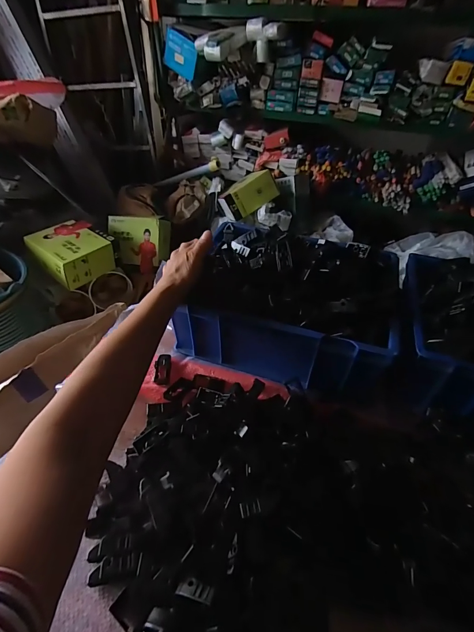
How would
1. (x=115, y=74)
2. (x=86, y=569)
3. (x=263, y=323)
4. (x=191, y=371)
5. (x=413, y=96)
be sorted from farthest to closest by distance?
1. (x=115, y=74)
2. (x=413, y=96)
3. (x=191, y=371)
4. (x=263, y=323)
5. (x=86, y=569)

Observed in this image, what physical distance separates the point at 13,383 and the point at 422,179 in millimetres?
1733

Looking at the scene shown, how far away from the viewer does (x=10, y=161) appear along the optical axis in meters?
1.24

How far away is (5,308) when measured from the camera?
100.4 centimetres

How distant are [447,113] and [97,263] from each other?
4.973 ft

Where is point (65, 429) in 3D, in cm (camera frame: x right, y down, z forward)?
(-13.8, 9.1, 26.1)

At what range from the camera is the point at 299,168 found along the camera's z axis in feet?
5.38

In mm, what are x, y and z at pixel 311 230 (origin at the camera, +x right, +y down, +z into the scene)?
(393, -451, 1712)

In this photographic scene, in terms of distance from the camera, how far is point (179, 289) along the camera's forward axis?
0.43m

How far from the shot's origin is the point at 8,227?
124.9 centimetres

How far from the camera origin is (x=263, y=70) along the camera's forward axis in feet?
4.70

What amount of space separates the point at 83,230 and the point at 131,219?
22.3 centimetres

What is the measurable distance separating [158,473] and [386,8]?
1.69 meters

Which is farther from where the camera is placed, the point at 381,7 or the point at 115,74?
the point at 115,74

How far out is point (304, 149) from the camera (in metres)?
1.59

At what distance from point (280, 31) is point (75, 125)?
105.5cm

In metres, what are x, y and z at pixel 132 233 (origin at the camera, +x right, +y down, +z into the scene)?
(-0.452, -0.357, 1.404)

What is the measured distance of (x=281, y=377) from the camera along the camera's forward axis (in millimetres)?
517

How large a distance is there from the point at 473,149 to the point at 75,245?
5.872ft

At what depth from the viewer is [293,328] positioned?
0.45m

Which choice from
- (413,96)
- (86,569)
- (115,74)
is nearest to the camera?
(86,569)

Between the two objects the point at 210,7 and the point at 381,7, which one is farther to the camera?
the point at 210,7

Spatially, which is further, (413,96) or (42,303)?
(413,96)
